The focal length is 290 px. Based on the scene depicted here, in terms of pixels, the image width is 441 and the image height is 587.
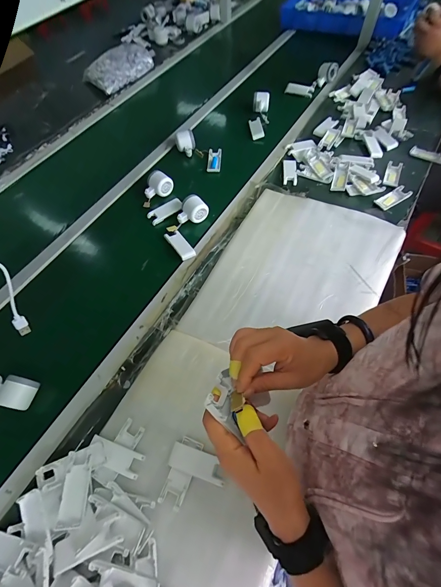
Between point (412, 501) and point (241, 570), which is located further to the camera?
point (241, 570)

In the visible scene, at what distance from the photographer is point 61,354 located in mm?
770

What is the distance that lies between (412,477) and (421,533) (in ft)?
0.104

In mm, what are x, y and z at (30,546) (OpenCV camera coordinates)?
(-291, 388, 436)

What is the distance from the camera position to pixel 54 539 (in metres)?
0.444

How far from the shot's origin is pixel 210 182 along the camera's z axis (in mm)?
908

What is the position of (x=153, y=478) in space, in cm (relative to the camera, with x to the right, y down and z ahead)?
(-11.6, 32.2, 49.6)

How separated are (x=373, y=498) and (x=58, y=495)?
49.1cm

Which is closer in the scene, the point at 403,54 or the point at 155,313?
the point at 155,313

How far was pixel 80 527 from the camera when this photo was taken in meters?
0.436

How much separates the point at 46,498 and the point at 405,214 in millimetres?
1013

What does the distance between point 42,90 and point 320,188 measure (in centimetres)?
119.9

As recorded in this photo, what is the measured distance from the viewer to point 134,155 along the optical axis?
42.13 inches

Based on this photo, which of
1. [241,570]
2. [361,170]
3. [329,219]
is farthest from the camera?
[361,170]

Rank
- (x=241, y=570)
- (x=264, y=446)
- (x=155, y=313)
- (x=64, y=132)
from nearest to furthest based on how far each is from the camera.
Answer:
(x=264, y=446)
(x=241, y=570)
(x=155, y=313)
(x=64, y=132)

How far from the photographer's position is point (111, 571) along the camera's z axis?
40.5 centimetres

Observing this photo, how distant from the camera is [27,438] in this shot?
56.3 centimetres

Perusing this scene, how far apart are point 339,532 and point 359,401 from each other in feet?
0.362

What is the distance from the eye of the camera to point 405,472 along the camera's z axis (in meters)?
0.212

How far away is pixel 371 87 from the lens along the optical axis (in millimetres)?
1096

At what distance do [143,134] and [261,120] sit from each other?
0.436 metres

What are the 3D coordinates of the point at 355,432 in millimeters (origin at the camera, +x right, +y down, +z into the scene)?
(129, 133, 273)

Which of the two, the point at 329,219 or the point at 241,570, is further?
the point at 329,219
